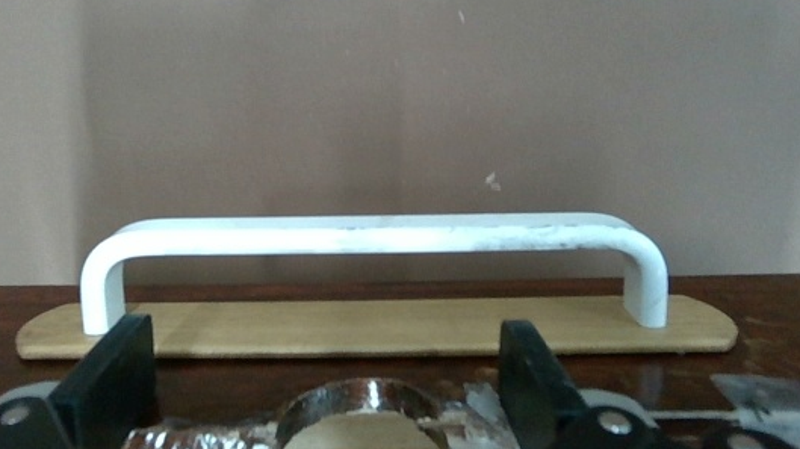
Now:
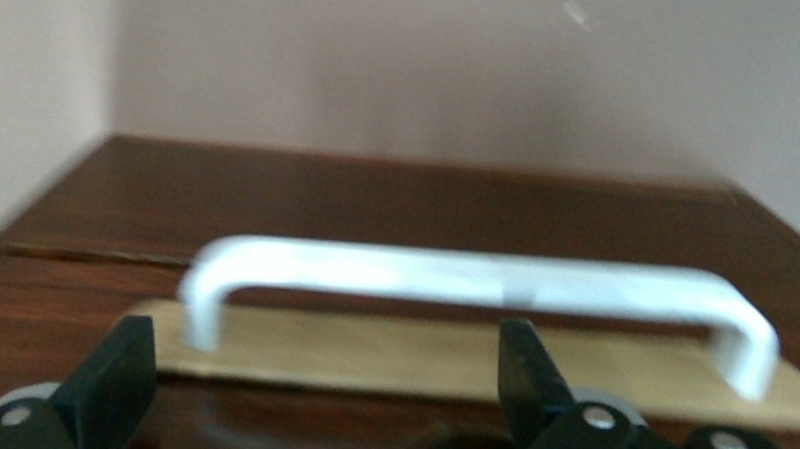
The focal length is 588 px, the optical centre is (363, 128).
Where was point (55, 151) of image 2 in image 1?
hidden
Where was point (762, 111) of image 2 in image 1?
[686, 251]
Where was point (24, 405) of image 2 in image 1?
on the gripper
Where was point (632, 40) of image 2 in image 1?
[551, 200]
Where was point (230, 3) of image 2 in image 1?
[184, 201]
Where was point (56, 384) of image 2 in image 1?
on the gripper
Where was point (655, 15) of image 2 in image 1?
[568, 177]
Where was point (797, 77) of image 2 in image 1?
[711, 218]
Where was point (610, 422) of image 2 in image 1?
on the gripper
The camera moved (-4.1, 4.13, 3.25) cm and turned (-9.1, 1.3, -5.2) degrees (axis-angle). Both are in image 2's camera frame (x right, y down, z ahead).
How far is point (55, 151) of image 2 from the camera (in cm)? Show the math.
Same point in image 1: hidden, so can't triangulate
Depth ≈ 32.2 cm
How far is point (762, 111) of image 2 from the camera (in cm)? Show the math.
Same point in image 1: (686, 251)
Lens distortion: small
With the camera's turn undone = (686, 251) rotated by (9.1, -1.3, 5.2) degrees = (654, 182)
Disparity in x = 654 - 762 = -108 px
Pixels from centre = 654 - 363 = 291 px
Depth = (focal length × move right - pixels from centre × move ahead) / disparity = (588 × (-4.1) - 291 × 3.25) / (-108) = (-2410.8 - 945.75) / (-108) = -3356.55 / (-108) = 31.1 cm
